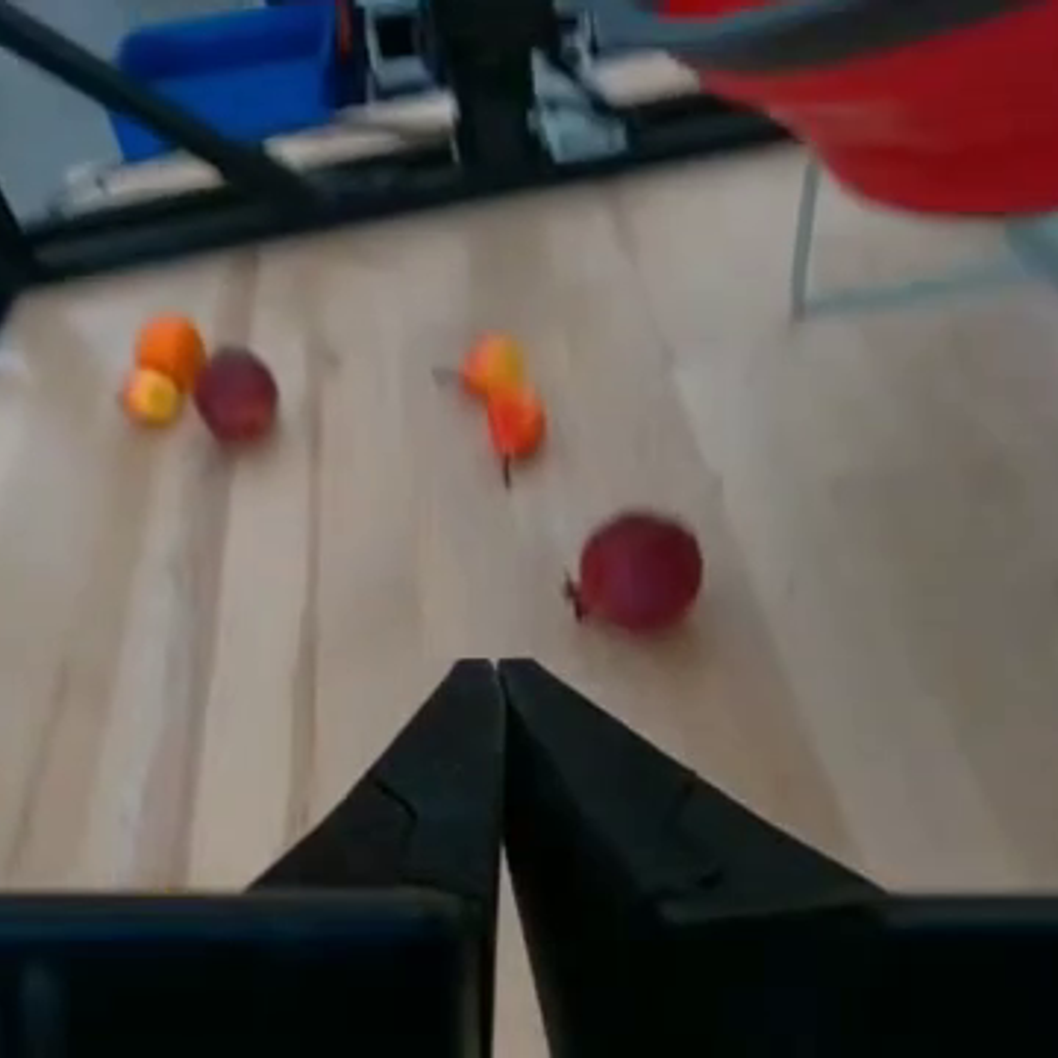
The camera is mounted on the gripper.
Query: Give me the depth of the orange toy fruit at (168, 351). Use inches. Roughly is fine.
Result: about 22 inches
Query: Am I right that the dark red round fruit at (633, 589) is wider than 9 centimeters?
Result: no
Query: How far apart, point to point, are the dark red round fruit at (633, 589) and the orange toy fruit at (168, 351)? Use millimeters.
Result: about 320 millimeters
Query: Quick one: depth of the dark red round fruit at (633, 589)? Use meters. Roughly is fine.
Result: about 0.37 meters
